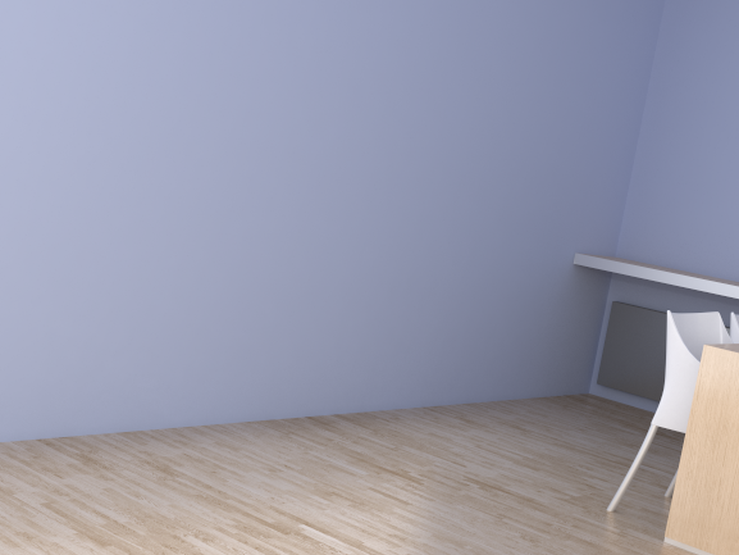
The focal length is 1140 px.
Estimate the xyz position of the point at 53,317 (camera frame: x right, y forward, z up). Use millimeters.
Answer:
(-1088, 3953, -138)

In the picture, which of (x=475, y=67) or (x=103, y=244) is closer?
(x=103, y=244)

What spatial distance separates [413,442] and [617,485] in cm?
88

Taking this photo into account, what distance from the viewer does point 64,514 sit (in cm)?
328

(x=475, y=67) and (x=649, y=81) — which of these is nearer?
(x=475, y=67)

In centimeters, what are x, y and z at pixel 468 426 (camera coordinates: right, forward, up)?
(47, 535, -70)

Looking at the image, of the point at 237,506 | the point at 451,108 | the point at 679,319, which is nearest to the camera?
the point at 237,506

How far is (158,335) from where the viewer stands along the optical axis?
430cm

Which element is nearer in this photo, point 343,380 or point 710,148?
point 343,380

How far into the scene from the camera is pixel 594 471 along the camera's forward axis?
486 centimetres

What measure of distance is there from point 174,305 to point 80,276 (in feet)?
1.47

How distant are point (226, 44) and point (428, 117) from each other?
4.09 feet

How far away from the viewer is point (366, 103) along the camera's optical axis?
4913 mm

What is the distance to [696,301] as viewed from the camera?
640cm

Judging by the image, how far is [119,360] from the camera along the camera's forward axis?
4195mm

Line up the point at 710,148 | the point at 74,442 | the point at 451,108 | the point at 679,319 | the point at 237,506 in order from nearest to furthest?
1. the point at 237,506
2. the point at 74,442
3. the point at 679,319
4. the point at 451,108
5. the point at 710,148

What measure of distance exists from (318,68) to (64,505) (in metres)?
2.12

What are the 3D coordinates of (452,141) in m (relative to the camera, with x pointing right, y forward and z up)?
(0.40, 5.40, 0.64)

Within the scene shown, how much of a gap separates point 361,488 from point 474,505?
0.41 meters

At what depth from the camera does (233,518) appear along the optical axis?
11.4ft

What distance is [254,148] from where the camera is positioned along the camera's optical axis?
4.48 m

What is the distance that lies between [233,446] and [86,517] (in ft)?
3.51

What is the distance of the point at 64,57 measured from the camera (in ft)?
12.5
